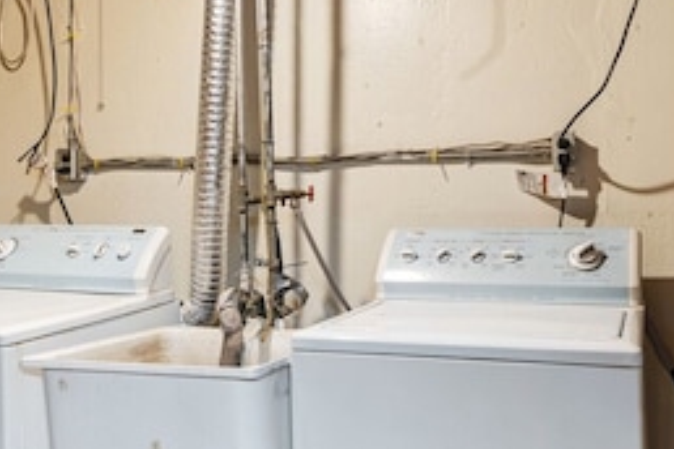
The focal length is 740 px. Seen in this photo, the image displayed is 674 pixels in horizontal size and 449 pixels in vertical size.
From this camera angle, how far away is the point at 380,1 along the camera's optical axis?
2.31 meters

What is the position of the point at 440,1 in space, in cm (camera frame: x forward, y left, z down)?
(224, -32, -68)

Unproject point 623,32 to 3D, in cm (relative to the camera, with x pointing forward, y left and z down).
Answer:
(205, -82, -55)

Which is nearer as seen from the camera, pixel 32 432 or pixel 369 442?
pixel 369 442

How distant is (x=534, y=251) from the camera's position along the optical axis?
6.04ft

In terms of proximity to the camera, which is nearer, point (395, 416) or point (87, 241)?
point (395, 416)

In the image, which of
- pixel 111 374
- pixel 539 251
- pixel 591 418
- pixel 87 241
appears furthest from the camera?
pixel 87 241

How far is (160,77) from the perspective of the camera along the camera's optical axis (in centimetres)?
260

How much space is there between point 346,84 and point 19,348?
48.1 inches

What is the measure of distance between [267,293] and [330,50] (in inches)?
31.5

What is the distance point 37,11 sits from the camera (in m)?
2.80

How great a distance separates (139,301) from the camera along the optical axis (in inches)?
85.2

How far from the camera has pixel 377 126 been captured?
2317 millimetres

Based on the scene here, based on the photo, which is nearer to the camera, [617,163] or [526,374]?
[526,374]

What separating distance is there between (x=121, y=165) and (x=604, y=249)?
66.3 inches

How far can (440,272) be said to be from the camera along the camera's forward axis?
1.91 meters

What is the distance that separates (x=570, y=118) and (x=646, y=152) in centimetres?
23

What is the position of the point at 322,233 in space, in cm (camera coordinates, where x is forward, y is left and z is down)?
(238, 4, 3)

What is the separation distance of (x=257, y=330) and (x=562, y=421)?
3.23 feet

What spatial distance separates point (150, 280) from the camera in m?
2.22

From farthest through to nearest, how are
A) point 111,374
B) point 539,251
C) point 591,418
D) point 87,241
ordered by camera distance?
point 87,241 → point 539,251 → point 111,374 → point 591,418

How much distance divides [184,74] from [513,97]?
1.12m

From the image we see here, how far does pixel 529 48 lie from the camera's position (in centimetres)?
214
